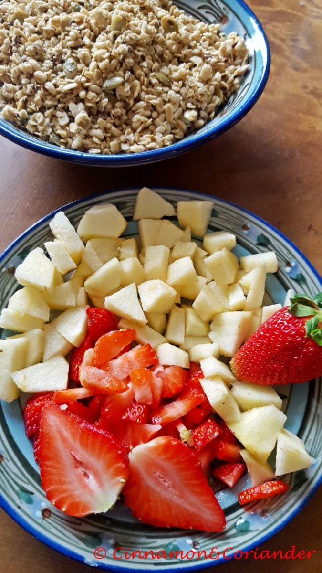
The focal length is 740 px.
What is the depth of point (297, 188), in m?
0.401
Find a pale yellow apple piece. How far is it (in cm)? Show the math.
Position in the image: (43, 376)
Opposite edges: (15, 383), (67, 370)
Span in pixels = sqrt((67 - 15)**2 + (383 - 370)**2) = 54 px
True span ~ 2.5 cm
Depth = focal length * true span / span in pixels = 740 * 2.5 / 54 = 34.3 cm
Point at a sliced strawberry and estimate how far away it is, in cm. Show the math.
Position in the image: (79, 464)
Opposite edges: (47, 406), (105, 510)
Span in pixels = sqrt((105 - 47)**2 + (510 - 406)**2) = 119 px
True span ~ 5.1 cm
Depth = focal length * true span / span in pixels = 740 * 5.1 / 119 = 31.7 cm
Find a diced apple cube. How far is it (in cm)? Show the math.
Position in the image: (259, 429)
Opposite edges: (247, 449), (274, 406)
Span in pixels = sqrt((274 - 247)**2 + (449 - 406)**2) = 51 px
True span ~ 2.3 cm
Depth = focal length * true span / span in pixels = 740 * 2.3 / 51 = 33.4 cm
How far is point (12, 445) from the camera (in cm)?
33.1
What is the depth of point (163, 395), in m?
0.337
